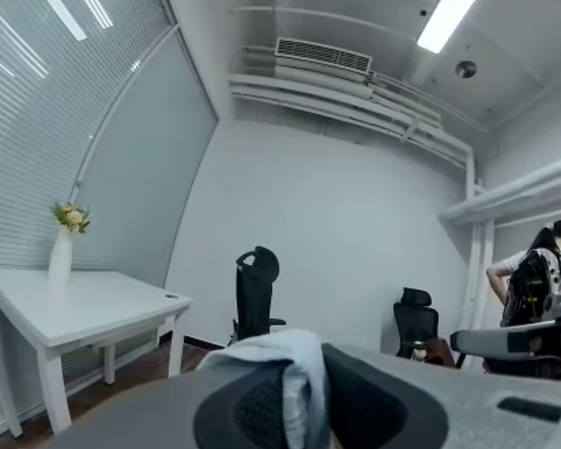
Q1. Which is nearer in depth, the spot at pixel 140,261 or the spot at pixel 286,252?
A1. The spot at pixel 140,261.

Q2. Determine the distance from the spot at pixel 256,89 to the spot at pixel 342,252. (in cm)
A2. Approximately 203 centimetres.

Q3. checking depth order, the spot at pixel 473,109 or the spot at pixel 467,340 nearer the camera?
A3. The spot at pixel 467,340.

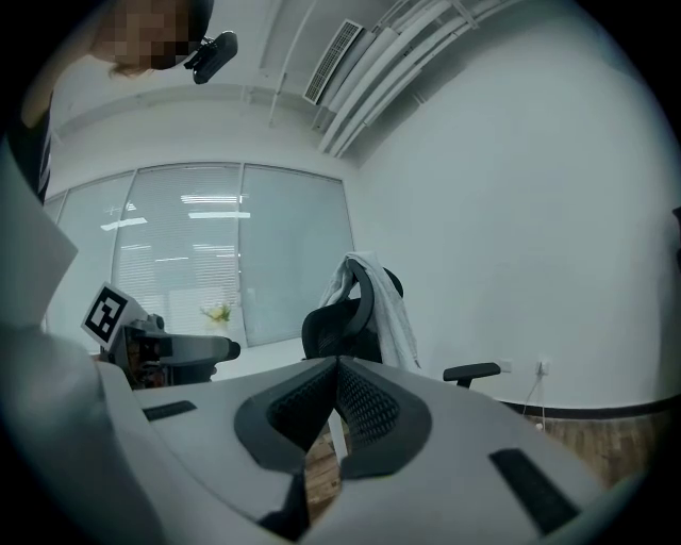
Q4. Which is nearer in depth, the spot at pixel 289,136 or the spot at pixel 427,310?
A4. The spot at pixel 427,310.

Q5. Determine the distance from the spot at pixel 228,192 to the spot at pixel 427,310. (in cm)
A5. Approximately 199 centimetres.

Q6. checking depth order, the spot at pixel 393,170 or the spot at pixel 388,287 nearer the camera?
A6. The spot at pixel 388,287.

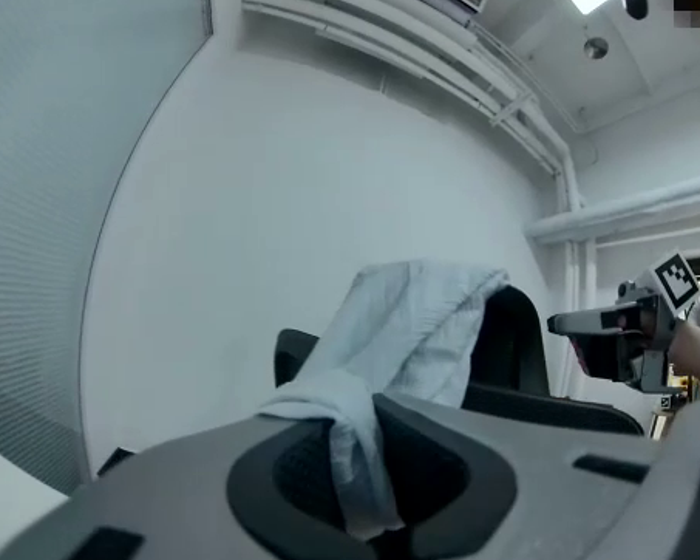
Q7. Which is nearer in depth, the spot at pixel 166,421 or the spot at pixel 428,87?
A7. The spot at pixel 166,421.

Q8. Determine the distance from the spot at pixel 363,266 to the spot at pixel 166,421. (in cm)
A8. Approximately 132 centimetres.

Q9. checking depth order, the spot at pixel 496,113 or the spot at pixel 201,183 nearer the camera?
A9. The spot at pixel 201,183.

